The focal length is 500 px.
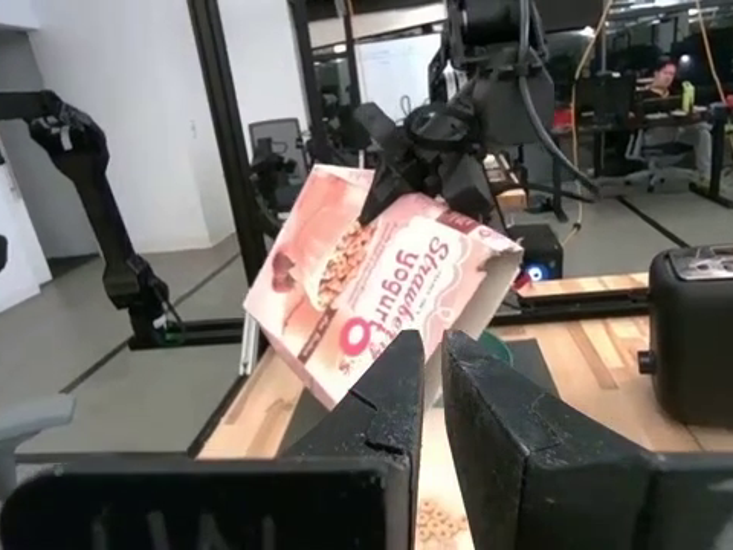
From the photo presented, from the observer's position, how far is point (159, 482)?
36 mm

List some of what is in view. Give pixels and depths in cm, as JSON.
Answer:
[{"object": "person", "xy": [661, 81], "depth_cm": 361.5}]

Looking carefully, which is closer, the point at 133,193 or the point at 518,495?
the point at 518,495

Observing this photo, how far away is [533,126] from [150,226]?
4.587 meters

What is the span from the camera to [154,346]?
93.7 centimetres

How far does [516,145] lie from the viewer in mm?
419

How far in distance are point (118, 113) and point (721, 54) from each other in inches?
202.14

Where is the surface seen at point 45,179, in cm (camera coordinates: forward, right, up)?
(435.5, -273.5, 81.5)

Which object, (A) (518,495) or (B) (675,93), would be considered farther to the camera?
(B) (675,93)

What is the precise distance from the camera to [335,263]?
536 mm

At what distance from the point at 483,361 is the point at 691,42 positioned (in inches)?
206.65

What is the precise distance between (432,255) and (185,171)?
13.977 ft

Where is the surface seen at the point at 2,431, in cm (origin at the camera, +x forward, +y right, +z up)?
(88.2, -62.2, -26.8)

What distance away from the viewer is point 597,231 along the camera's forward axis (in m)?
3.518

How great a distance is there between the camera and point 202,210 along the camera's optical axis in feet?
14.410

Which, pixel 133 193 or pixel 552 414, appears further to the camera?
pixel 133 193

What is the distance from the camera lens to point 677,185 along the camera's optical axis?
4156mm

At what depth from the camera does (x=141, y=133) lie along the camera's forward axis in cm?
426.2
